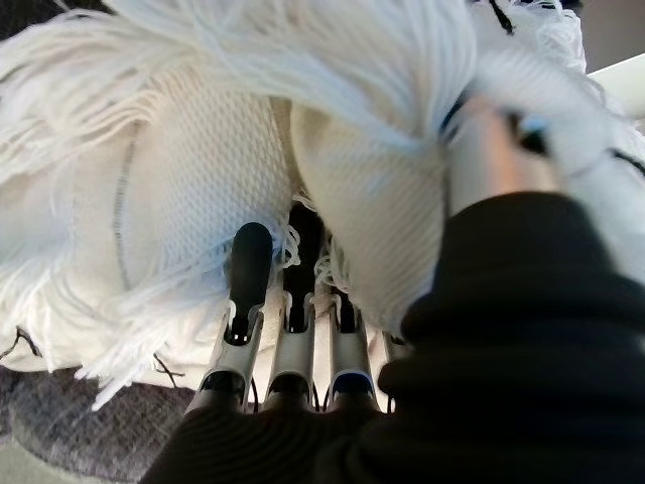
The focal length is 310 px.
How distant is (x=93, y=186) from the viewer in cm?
13.1

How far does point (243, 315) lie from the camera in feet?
0.346

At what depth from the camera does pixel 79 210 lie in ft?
0.433

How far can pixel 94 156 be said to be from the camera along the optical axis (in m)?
0.131

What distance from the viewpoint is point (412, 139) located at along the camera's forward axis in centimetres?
8.7

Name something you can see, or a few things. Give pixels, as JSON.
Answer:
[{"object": "cushion", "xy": [181, 180]}]

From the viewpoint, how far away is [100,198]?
0.131 m

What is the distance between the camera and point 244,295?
107 millimetres
